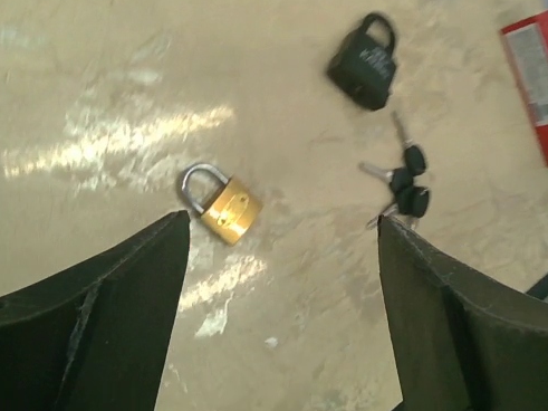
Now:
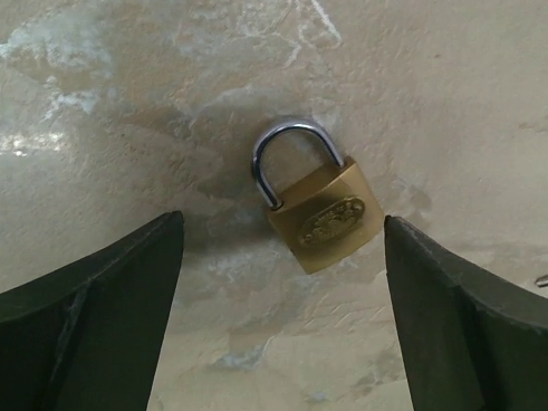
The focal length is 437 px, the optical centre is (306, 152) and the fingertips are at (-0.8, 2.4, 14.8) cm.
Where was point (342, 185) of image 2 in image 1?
[232, 188]
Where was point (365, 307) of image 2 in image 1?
[274, 267]
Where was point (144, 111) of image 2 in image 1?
[120, 181]
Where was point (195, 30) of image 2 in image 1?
[136, 137]
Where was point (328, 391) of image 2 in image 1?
[277, 335]
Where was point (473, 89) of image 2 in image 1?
[278, 130]
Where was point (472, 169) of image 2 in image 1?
[297, 170]
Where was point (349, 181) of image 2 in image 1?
[234, 188]
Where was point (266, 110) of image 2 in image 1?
[180, 165]
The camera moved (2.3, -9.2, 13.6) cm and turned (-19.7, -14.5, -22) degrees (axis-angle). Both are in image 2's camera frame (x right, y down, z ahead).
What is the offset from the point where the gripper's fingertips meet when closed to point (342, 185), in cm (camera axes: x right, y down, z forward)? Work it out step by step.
Match in image 1: (232, 188)
Lens distortion: small
Without the rotation = (232, 188) rotated by (19.7, 14.5, 22) degrees = (362, 28)
Disparity in y = 28 − 185 = -157 px
Pixels from centre = 28 − 152 = -124 px
Depth = (focal length × move down − pixels from centre × move ahead) ÷ disparity = (437 × (-9.2) − (-124) × 13.6) ÷ (-157) = (-4020.4 − (-1686.4)) ÷ (-157) = -2334 ÷ (-157) = 14.9 cm
Right of the camera = (x − centre x) × depth ÷ focal length = (342 − 306) × 14.9 ÷ 437 = 1.2 cm
Down from the camera = (y − centre y) × depth ÷ focal length = (185 − 152) × 14.9 ÷ 437 = 1.1 cm
From the fingertips = (right, down, depth) − fingertips = (1.2, 1.1, 14.9) − (-0.8, 2.4, 14.8) = (2.0, -1.3, 0.1) cm
Would closing now pinch that exact spot? maybe
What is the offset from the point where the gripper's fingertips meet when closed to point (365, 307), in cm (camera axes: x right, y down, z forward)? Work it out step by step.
Match in image 1: (274, 267)
Lens distortion: small
Without the rotation = (274, 267) rotated by (19.7, 14.5, 22) degrees = (372, 118)
Disparity in y = 118 − 307 = -189 px
Pixels from centre = 118 − 152 = -34 px
Depth = (focal length × move down − pixels from centre × move ahead) ÷ disparity = (437 × (-9.2) − (-34) × 13.6) ÷ (-189) = (-4020.4 − (-462.4)) ÷ (-189) = -3558 ÷ (-189) = 18.8 cm
Right of the camera = (x − centre x) × depth ÷ focal length = (365 − 306) × 18.8 ÷ 437 = 2.5 cm
Down from the camera = (y − centre y) × depth ÷ focal length = (307 − 152) × 18.8 ÷ 437 = 6.7 cm
From the fingertips = (right, down, depth) − fingertips = (2.5, 6.7, 18.8) − (-0.8, 2.4, 14.8) = (3.3, 4.3, 4.0) cm
Would closing now pinch that exact spot? no
